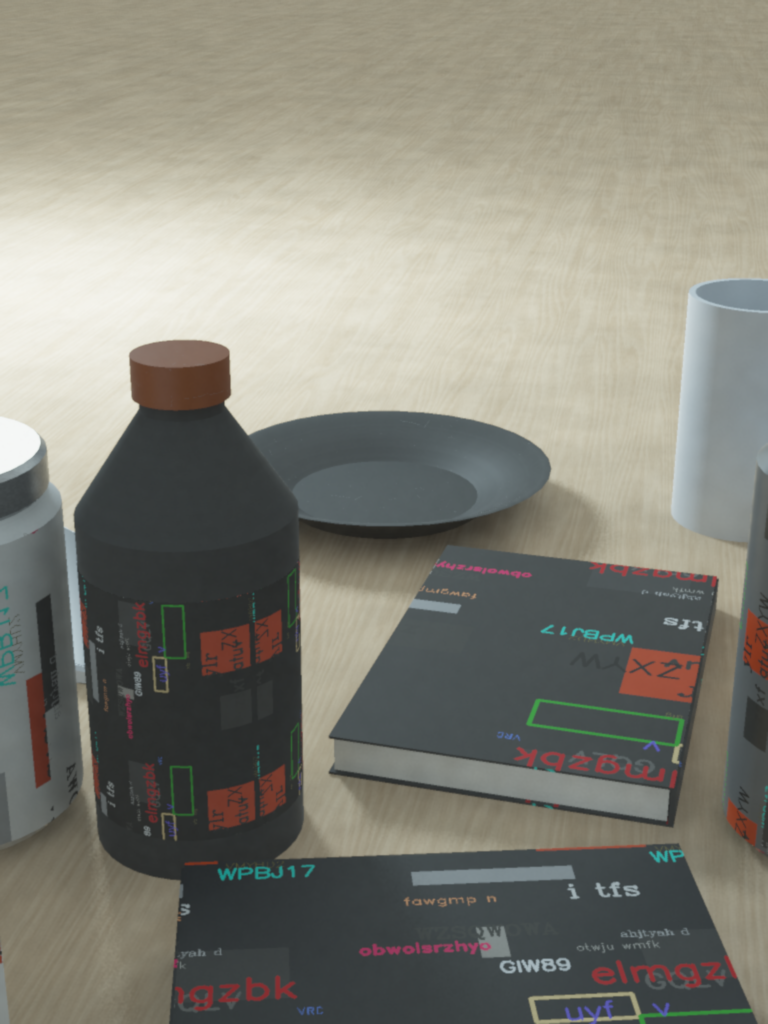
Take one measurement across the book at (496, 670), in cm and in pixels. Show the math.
Real span ≈ 12.2 cm
Endpoints: (380, 652), (697, 702)
Apparent span = sqrt((697 - 380)^2 + (702 - 652)^2) = 321 px
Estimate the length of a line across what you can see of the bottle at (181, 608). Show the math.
Real span ≈ 6.7 cm
Endpoints: (81, 616), (299, 600)
Apparent span = sqrt((299 - 81)^2 + (616 - 600)^2) = 219 px
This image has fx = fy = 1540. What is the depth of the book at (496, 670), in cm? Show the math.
Depth = focal length * real span / apparent span = 1540 * 12.2 / 321 = 58.5 cm
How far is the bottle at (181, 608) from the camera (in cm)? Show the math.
Depth = focal length * real span / apparent span = 1540 * 6.7 / 219 = 47.1 cm
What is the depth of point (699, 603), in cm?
64.4
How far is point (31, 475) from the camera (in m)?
0.473
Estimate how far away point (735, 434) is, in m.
0.725
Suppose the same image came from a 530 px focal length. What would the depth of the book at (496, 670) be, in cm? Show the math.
Depth = focal length * real span / apparent span = 530 * 12.2 / 321 = 20.1 cm
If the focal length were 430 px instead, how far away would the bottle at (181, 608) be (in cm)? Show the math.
Depth = focal length * real span / apparent span = 430 * 6.7 / 219 = 13.2 cm
